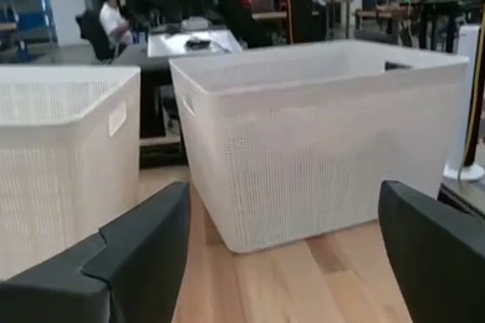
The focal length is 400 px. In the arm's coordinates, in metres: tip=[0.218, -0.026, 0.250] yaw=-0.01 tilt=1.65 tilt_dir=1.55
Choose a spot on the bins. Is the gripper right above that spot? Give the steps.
Bins: at (321, 142)
Spot straight below the gripper: below the picture
Error right in the picture: about 0.076 m
Error up in the picture: about 0.361 m
Picture right, in the arm's axes = (cos(yaw), sin(yaw)) = (cos(-0.01), sin(-0.01)) = (1.000, -0.010)
Picture up, in the arm's axes = (-sin(yaw), cos(yaw)) = (0.010, 1.000)
Move = error right * picture right + error up * picture up = 0.076 * (1.000, -0.010) + 0.361 * (0.010, 1.000) = (0.080, 0.360) m
Goal = tip + move = (0.218, -0.026) + (0.080, 0.360) = (0.298, 0.334) m
Distance to move = sqrt(0.080^2 + 0.360^2) = 0.369 m
Lined up (within 0.02 m)? 0.369 >= 0.02, so no
